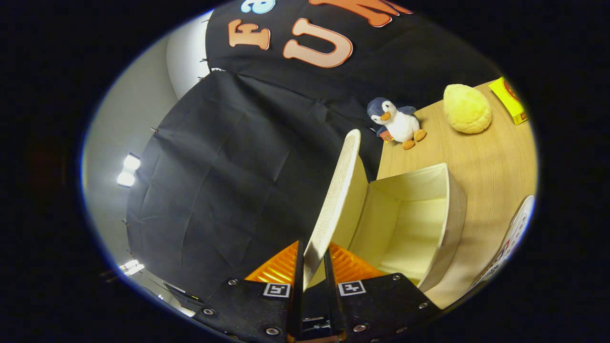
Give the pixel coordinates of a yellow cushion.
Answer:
(466, 109)

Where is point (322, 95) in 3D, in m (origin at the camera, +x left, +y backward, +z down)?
(-0.073, -0.803, -0.559)

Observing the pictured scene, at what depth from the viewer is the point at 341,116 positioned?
34.48 inches

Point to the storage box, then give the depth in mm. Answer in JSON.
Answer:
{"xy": [419, 224], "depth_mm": 327}

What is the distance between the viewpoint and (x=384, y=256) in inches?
14.26

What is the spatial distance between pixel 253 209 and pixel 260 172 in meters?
0.241

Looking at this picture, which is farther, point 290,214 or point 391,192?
point 290,214

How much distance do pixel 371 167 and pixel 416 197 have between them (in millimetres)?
659

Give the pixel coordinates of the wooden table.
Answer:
(495, 176)

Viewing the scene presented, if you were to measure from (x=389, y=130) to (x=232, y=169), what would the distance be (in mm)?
789

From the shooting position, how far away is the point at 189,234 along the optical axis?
2.166 feet

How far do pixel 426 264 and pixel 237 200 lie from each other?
874 mm

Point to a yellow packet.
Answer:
(513, 99)

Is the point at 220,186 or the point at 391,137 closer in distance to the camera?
the point at 391,137

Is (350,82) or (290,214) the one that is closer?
(350,82)

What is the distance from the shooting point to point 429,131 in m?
0.412

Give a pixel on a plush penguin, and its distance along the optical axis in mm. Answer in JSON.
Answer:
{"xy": [395, 122], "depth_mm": 435}

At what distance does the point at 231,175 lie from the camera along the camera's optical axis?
787 mm

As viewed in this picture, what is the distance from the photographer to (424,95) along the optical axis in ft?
1.470

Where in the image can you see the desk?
[482,157]

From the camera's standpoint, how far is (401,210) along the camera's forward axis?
40.3 centimetres

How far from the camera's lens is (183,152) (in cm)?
71.1

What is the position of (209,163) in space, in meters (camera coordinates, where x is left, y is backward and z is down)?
(0.577, -0.759, -0.094)
